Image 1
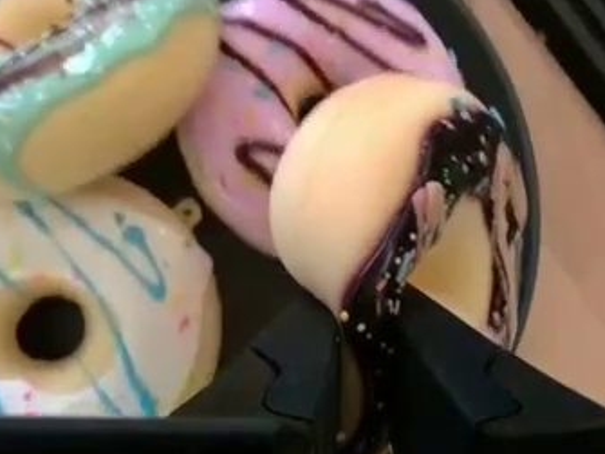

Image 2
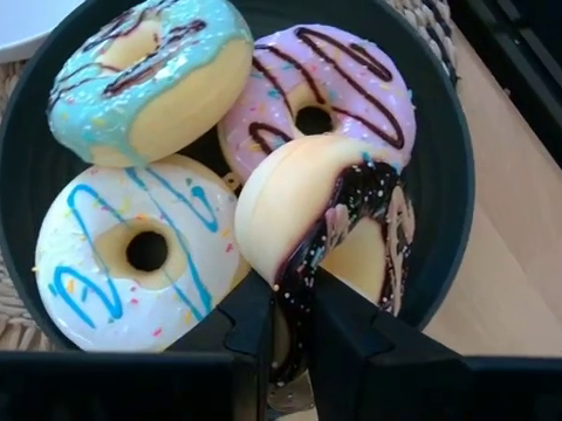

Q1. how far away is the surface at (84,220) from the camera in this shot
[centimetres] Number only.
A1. 13.6

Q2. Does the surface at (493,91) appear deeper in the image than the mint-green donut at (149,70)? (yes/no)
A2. Yes.

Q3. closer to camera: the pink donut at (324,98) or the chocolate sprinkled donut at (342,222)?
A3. chocolate sprinkled donut

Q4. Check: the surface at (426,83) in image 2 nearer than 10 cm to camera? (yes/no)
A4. No.

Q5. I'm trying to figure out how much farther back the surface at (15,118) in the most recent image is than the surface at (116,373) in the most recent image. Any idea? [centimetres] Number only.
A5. 11.5

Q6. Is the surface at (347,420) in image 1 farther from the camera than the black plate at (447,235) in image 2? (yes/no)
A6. No.

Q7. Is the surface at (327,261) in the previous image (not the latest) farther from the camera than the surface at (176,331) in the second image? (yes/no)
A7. No.

